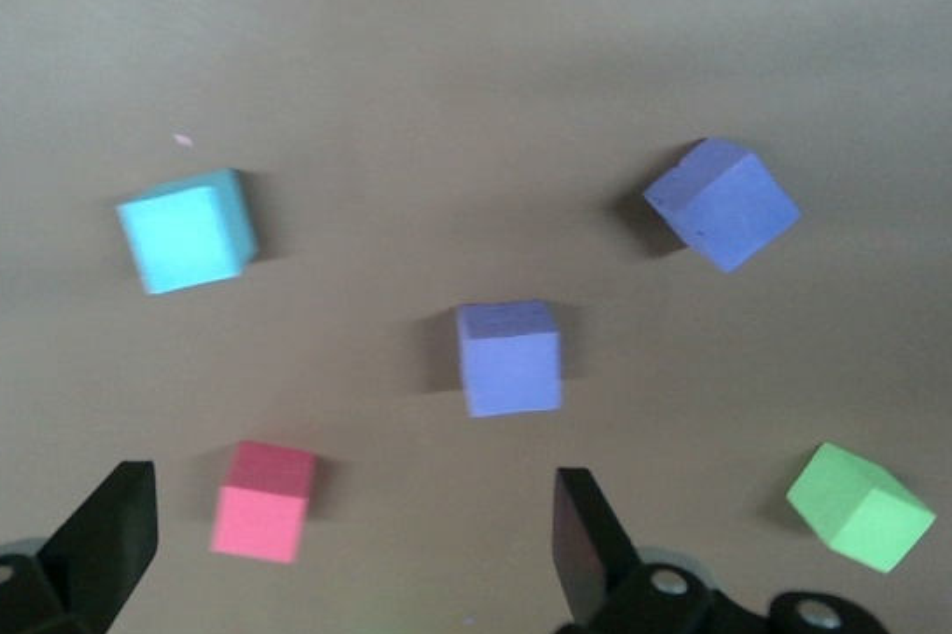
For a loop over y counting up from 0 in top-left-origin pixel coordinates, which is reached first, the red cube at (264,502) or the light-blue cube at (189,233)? the light-blue cube
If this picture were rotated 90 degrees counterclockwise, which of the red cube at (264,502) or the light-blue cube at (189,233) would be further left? the light-blue cube
